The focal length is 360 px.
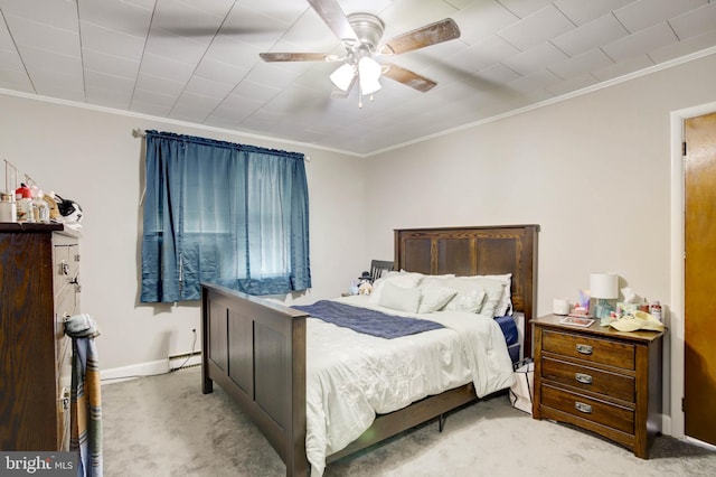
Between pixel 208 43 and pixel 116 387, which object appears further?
pixel 116 387

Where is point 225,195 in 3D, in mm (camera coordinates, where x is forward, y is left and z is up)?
(3990, 1483, 482)

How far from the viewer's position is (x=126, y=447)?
2.31 metres

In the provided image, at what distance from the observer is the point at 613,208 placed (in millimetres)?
2811

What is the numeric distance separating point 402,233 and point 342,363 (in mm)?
2716

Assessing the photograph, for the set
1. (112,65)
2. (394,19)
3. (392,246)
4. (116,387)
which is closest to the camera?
(394,19)

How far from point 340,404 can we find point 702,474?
2.14 meters

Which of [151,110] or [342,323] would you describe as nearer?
[342,323]

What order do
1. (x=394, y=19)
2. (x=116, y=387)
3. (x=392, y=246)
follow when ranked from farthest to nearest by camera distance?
(x=392, y=246) → (x=116, y=387) → (x=394, y=19)

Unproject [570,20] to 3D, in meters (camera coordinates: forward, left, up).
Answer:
(2.05, -1.22, 1.25)

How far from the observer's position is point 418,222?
4.43 meters

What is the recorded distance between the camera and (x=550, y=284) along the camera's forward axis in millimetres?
3178

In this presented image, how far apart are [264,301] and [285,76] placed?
1.71 meters

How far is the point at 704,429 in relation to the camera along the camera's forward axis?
2.35m

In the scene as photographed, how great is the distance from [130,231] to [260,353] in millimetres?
2267

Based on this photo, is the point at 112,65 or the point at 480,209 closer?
the point at 112,65

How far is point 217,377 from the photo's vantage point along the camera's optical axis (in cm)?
292

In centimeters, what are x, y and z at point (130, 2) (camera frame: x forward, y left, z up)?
(189, 121, 125)

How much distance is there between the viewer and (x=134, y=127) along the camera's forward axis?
11.6 feet

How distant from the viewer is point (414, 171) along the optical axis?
451 cm

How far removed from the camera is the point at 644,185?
8.71 feet

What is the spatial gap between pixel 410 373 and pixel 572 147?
7.76ft

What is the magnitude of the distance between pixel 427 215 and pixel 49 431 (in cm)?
384
